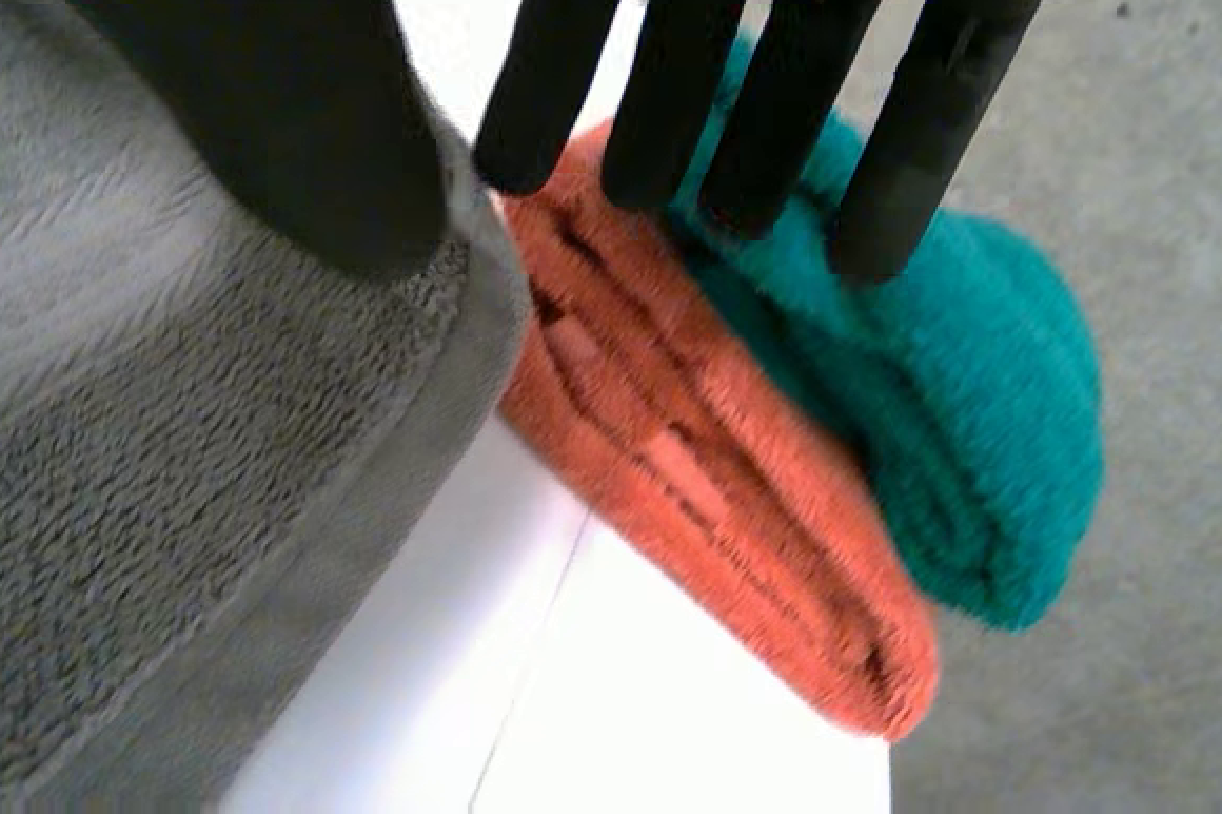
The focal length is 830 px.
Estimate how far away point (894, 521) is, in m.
0.227
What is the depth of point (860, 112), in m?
0.590
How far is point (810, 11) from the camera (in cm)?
13.4
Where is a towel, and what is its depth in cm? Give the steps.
Pixel: (635, 393)
Edge pixels: (506, 209), (903, 734)
Apparent span = √((903 − 506)² + (734 − 209)²) = 658 px
Real span ≈ 18.9 cm
Distance = focal length × real span ÷ apparent span = 830 × 18.9 ÷ 658 = 23.8 cm
